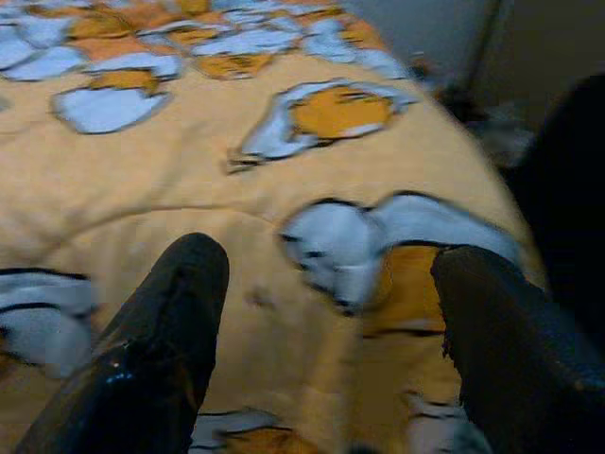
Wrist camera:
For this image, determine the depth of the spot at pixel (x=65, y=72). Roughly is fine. 52 cm
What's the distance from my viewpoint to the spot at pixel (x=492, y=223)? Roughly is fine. 39 cm
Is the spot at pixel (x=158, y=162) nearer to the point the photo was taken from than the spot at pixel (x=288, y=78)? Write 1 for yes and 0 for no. 1
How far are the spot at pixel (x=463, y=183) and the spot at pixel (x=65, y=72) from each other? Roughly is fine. 53 cm
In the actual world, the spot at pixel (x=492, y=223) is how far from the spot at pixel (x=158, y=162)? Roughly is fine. 34 cm
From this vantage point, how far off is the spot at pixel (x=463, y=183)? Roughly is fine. 39 cm
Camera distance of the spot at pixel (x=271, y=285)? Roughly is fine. 35 cm
